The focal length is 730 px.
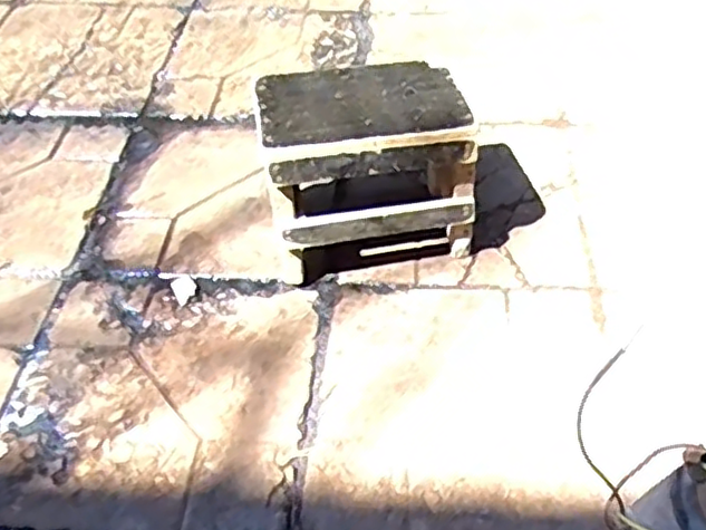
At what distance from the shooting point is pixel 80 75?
5.139 feet

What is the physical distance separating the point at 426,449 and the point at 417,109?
464 mm

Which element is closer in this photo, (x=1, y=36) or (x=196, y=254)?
(x=196, y=254)

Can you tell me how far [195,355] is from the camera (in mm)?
1077

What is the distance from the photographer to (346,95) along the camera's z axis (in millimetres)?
1061

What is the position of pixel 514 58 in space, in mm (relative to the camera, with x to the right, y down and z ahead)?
(352, -450, 1554)

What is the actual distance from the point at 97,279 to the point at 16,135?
16.88 inches

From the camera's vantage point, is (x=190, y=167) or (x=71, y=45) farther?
(x=71, y=45)

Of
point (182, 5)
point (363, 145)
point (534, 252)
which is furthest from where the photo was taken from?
point (182, 5)

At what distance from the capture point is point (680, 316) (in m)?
1.067

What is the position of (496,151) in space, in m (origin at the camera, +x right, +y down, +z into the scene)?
(0.269, -0.213, 1.345)

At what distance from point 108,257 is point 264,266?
252 mm

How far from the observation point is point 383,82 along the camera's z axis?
42.19 inches

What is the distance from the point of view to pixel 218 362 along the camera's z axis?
1.066 metres

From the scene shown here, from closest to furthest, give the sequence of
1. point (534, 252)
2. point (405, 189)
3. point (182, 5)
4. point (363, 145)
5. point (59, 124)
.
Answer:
point (363, 145) < point (534, 252) < point (405, 189) < point (59, 124) < point (182, 5)

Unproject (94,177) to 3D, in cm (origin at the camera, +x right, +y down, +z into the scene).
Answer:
(-46.2, -15.7, 135.2)

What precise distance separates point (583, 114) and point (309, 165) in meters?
0.690

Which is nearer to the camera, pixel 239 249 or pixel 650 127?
pixel 239 249

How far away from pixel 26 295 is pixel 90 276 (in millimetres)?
94

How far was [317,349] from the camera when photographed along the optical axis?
3.530ft

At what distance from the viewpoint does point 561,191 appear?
1.253m

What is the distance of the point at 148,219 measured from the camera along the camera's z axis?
4.164 feet

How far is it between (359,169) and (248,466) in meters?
0.415
